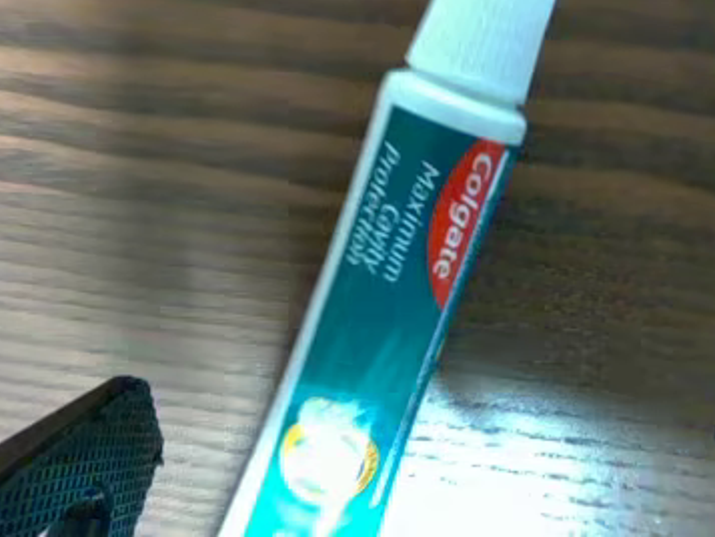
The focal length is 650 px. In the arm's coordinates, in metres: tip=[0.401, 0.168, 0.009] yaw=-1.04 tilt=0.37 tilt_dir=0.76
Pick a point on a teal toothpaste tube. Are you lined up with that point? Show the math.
Teal toothpaste tube: at (445, 129)
Where the gripper would land: (416, 400)
Offset right in the image ≈ 0.004 m
Offset up in the image ≈ 0.041 m
Image right, in the arm's axes = (cos(yaw), sin(yaw)) = (cos(-1.04), sin(-1.04)) = (0.506, -0.862)
Image up, in the arm's axes = (-sin(yaw), cos(yaw)) = (0.862, 0.506)
Move = offset right × image right + offset up × image up = 0.004 × (0.506, -0.862) + 0.041 × (0.862, 0.506) = (0.037, 0.017) m
Goal = tip + move = (0.401, 0.168) + (0.037, 0.017) = (0.438, 0.185) m
Length of the move = √(0.037² + 0.017²) = 0.041 m
Lined up (within 0.02 m)? 0.041 ≥ 0.02, so no
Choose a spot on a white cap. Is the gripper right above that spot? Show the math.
White cap: at (481, 33)
Where the gripper would land: (416, 400)
Offset right in the image ≈ 0.009 m
Offset up in the image ≈ 0.054 m
Image right, in the arm's axes = (cos(yaw), sin(yaw)) = (cos(-1.04), sin(-1.04)) = (0.506, -0.862)
Image up, in the arm's axes = (-sin(yaw), cos(yaw)) = (0.862, 0.506)
Move = offset right × image right + offset up × image up = 0.009 × (0.506, -0.862) + 0.054 × (0.862, 0.506) = (0.051, 0.020) m
Goal = tip + move = (0.401, 0.168) + (0.051, 0.020) = (0.452, 0.188) m
Length of the move = √(0.051² + 0.020²) = 0.055 m
Lined up (within 0.02 m)? 0.055 ≥ 0.02, so no
